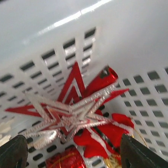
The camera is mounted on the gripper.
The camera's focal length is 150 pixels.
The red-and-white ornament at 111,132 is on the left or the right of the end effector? Right.
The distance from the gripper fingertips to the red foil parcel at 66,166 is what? 5.7 cm.
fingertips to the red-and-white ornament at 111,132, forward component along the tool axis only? 4.4 cm.
